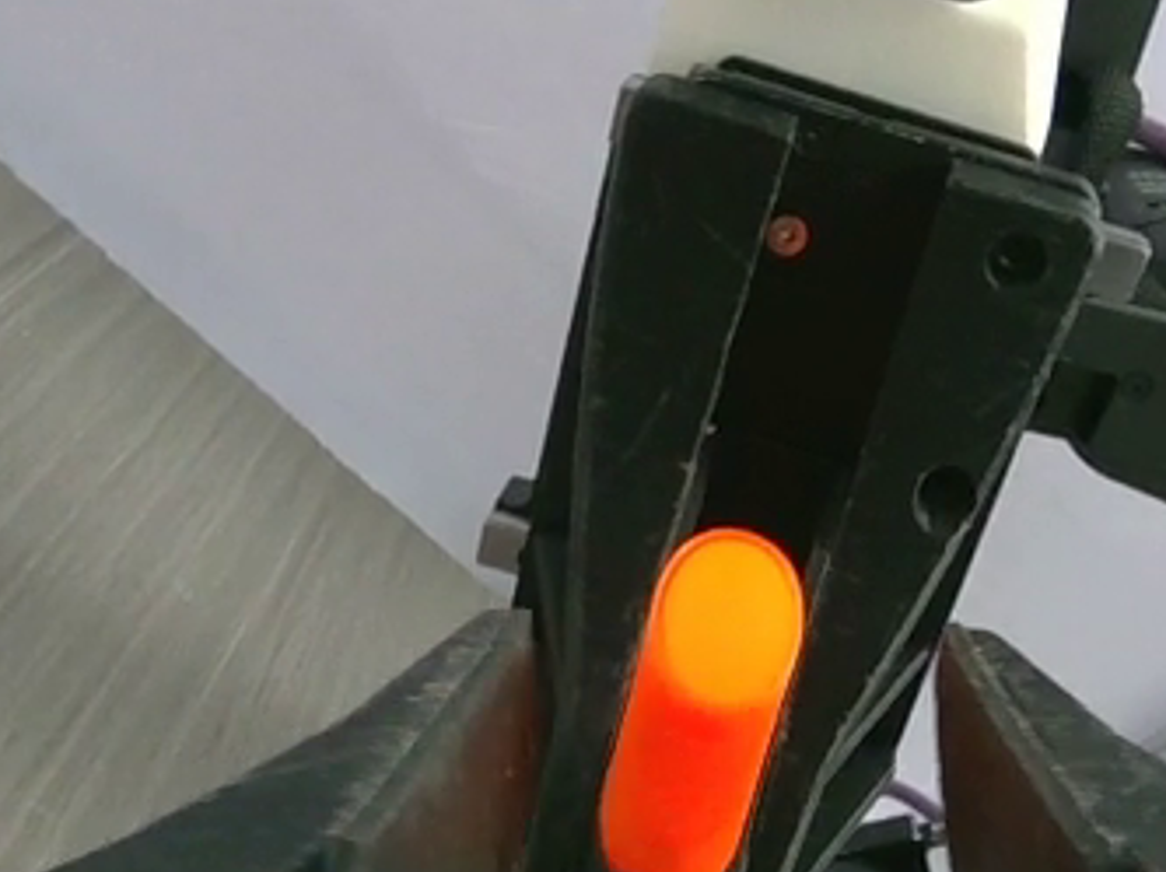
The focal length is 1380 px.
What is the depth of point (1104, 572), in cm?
73.3
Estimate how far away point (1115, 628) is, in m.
0.75
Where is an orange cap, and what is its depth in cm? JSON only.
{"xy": [716, 674], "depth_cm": 13.4}
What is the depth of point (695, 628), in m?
0.14
